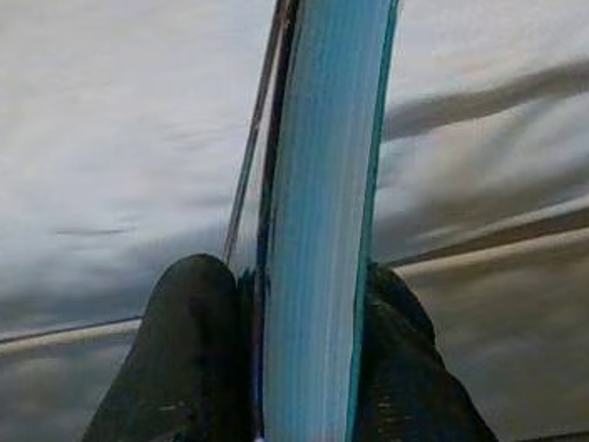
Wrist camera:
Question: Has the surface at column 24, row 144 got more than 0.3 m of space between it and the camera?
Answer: Yes

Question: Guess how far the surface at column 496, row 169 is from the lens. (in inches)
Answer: 17.7 in

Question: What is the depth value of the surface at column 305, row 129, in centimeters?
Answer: 6.8 cm

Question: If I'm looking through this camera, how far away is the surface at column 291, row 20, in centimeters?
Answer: 6.9 cm

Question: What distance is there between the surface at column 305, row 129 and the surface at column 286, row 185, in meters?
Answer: 0.006 m

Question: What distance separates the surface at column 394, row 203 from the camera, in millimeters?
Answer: 456 mm

